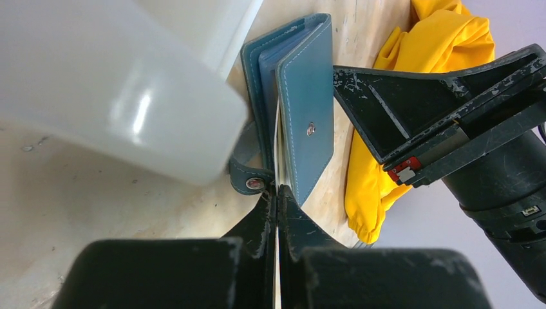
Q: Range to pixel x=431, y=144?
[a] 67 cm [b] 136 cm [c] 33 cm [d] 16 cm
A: [d] 16 cm
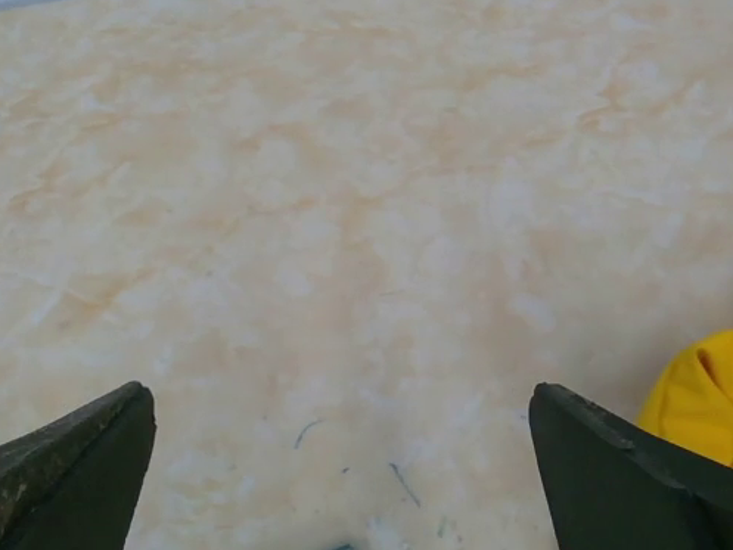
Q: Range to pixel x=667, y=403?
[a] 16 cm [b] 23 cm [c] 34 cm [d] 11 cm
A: [b] 23 cm
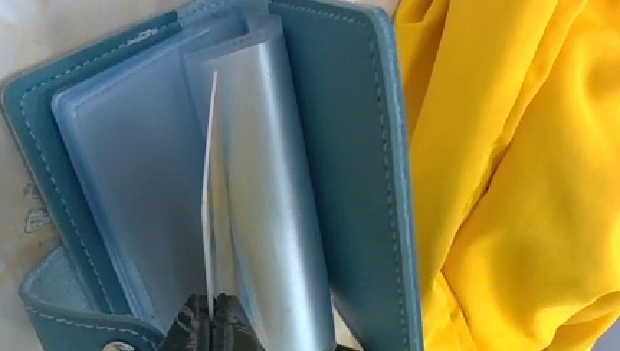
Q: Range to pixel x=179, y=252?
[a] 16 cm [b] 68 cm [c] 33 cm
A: [a] 16 cm
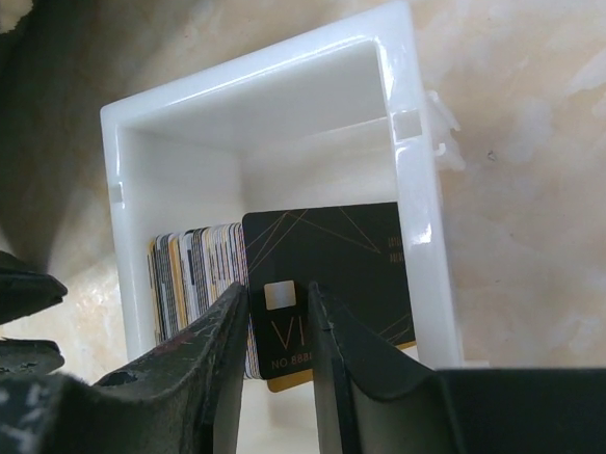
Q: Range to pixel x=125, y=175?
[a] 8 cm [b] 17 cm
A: [b] 17 cm
